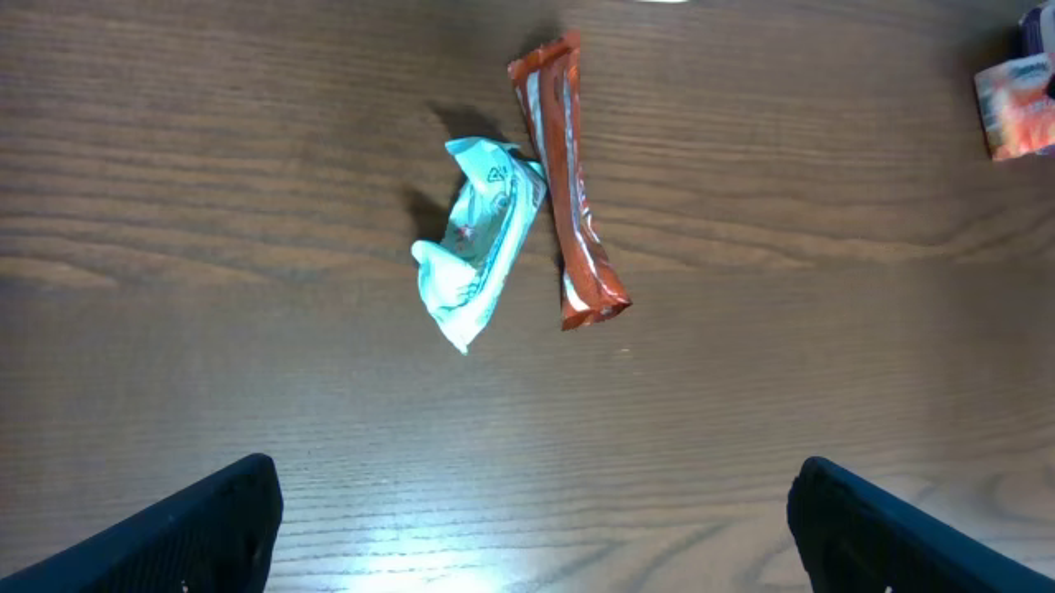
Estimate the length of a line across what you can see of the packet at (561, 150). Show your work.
Actual size: about 17.2 cm
Opposite edges: (542, 47), (595, 322)
Apparent size = sqrt((595 - 542)^2 + (322 - 47)^2) = 280 px
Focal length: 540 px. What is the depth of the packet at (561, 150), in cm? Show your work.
Depth = focal length * actual size / apparent size = 540 * 17.2 / 280 = 33.2 cm
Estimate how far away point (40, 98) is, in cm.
27.3
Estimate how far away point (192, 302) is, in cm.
29.0
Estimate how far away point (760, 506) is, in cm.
38.6
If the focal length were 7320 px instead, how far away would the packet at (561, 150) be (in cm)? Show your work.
Depth = focal length * actual size / apparent size = 7320 * 17.2 / 280 = 449.7 cm
